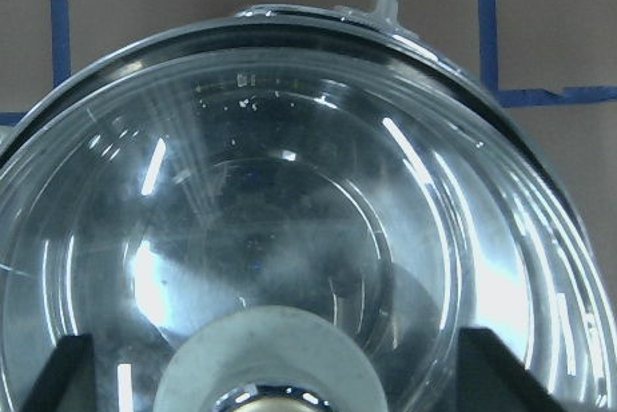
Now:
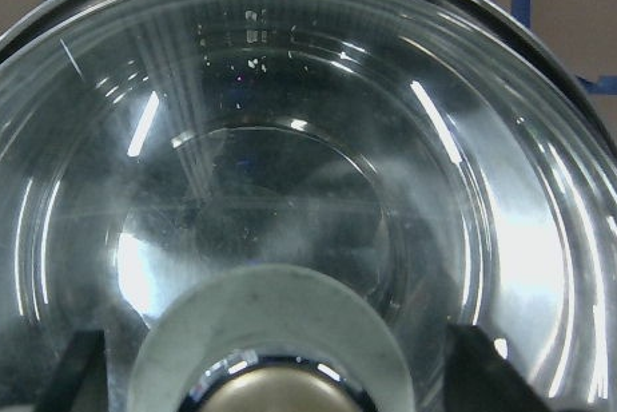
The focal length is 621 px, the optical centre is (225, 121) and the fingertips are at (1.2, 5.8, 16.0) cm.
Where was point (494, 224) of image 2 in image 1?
[469, 233]
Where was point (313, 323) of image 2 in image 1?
[301, 352]
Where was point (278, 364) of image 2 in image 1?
[273, 395]
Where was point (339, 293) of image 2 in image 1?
[322, 327]
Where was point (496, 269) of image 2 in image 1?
[472, 273]
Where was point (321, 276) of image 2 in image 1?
[306, 313]
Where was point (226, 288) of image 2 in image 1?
[228, 328]
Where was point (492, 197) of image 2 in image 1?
[465, 210]
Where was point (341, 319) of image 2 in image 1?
[324, 348]
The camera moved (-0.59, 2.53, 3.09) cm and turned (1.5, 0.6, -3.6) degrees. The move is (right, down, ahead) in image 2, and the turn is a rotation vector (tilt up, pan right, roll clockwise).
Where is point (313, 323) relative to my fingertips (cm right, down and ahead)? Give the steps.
Same point in image 1: (301, 352)
Lens distortion: small
Corrected for the turn = (301, 352) rotated by (-1.5, -0.6, 3.6) degrees = (280, 375)
Disparity in y = 375 - 323 = 52 px
Pixels from centre = 375 - 121 = 254 px
Depth = (focal length * move down - pixels from centre * move ahead) / disparity = (621 * 2.53 - 254 * 3.09) / 52 = (1571.13 - 784.86) / 52 = 786.27 / 52 = 15.1 cm
Right of the camera = (x - centre x) * depth / focal length = (313 - 225) * 15.1 / 621 = 2.1 cm
Down from the camera = (y - centre y) * depth / focal length = (323 - 121) * 15.1 / 621 = 4.9 cm
From the fingertips = (right, down, depth) - fingertips = (2.1, 4.9, 15.1) - (1.2, 5.8, 16.0) = (0.9, -0.9, -0.9) cm
Between the fingers? yes
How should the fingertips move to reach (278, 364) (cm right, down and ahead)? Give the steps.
Same point in image 1: (273, 395)
Lens distortion: small
Corrected for the turn = (273, 395) rotated by (-1.5, -0.6, 3.6) degrees = (249, 417)
Disparity in y = 417 - 364 = 53 px
Pixels from centre = 417 - 121 = 296 px
Depth = (focal length * move down - pixels from centre * move ahead) / disparity = (621 * 2.53 - 296 * 3.09) / 53 = (1571.13 - 914.64) / 53 = 656.49 / 53 = 12.4 cm
Right of the camera = (x - centre x) * depth / focal length = (278 - 225) * 12.4 / 621 = 1.1 cm
Down from the camera = (y - centre y) * depth / focal length = (364 - 121) * 12.4 / 621 = 4.9 cm
From the fingertips = (right, down, depth) - fingertips = (1.1, 4.9, 12.4) - (1.2, 5.8, 16.0) = (-0.1, -0.9, -3.6) cm
Between the fingers? maybe
